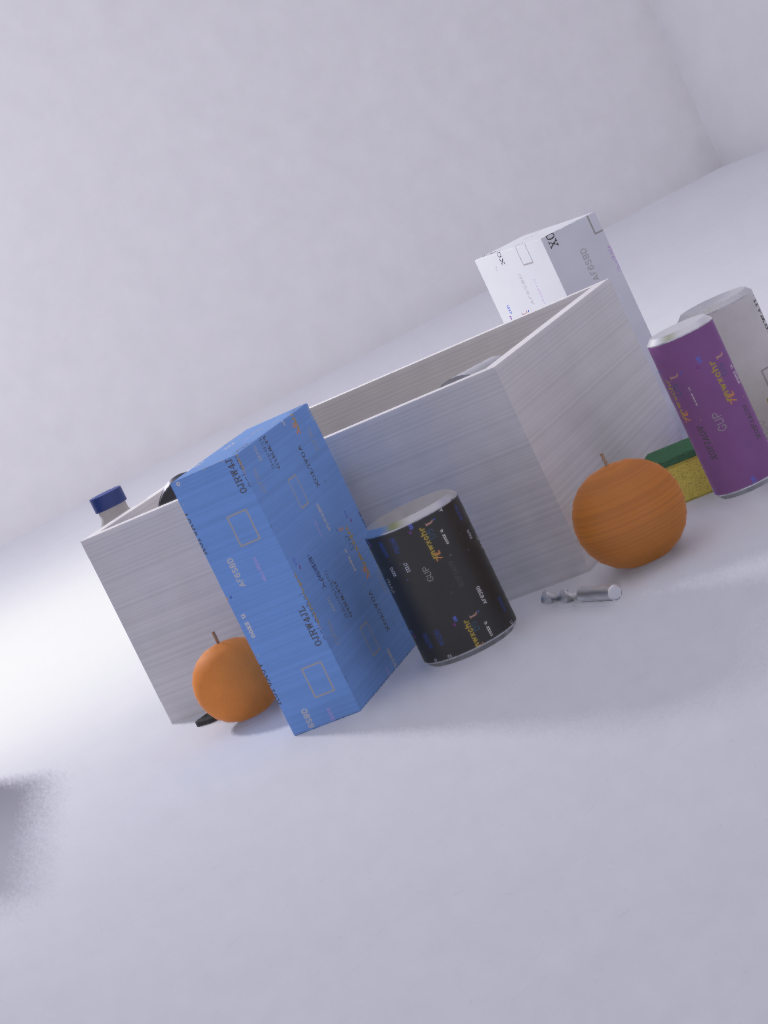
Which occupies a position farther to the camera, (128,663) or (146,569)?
(128,663)

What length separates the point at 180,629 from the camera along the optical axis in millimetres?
1902

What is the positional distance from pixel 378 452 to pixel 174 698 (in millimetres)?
296

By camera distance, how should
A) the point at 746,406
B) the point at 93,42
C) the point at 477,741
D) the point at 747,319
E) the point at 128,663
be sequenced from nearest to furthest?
the point at 477,741, the point at 746,406, the point at 747,319, the point at 128,663, the point at 93,42

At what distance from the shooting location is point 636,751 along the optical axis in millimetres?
1250

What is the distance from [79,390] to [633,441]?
9.244 ft

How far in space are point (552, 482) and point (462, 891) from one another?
2.069ft

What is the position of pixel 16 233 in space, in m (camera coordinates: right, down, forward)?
(-0.720, -0.546, 4.575)

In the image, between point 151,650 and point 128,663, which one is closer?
point 151,650

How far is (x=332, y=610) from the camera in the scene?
1.673 metres

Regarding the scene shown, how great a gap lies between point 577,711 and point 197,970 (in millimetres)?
288

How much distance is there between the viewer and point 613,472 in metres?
1.660

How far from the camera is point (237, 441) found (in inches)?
67.86

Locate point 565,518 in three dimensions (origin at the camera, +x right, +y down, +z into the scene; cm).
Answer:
(13.6, 0.5, 174.4)

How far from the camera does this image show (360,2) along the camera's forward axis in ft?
16.332

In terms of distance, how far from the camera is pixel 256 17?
4.860 metres

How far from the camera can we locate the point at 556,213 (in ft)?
16.924
